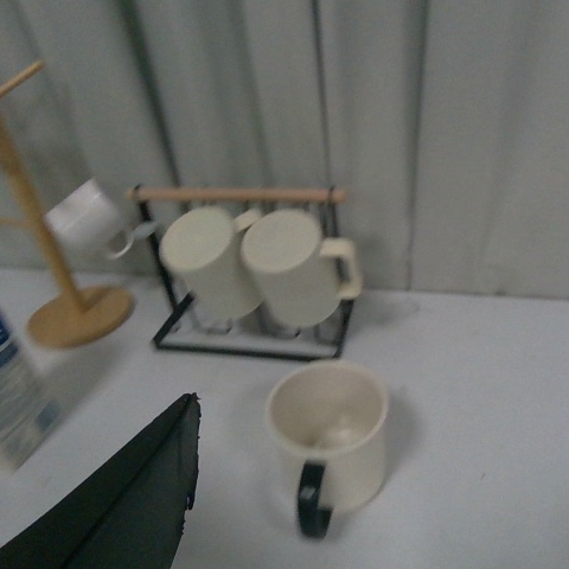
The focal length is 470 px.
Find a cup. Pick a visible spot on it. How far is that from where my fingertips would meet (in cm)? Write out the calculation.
Where the fingertips would meet: at (372, 396), depth ≈ 10.0 cm
Cup: at (327, 409), depth ≈ 42.7 cm
Ahead = object depth - fingertip depth = 42.7 - 10.0 = 32.7 cm
Right of the fingertips ≈ -1.4 cm
Down from the fingertips ≈ 8.5 cm
Straight-line distance = √(ahead² + right² + down²) = √(32.7² + (-1.4)² + 8.5²) = 33.8 cm
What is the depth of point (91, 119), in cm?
52.7
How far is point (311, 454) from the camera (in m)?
0.33
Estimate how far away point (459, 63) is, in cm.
40.8
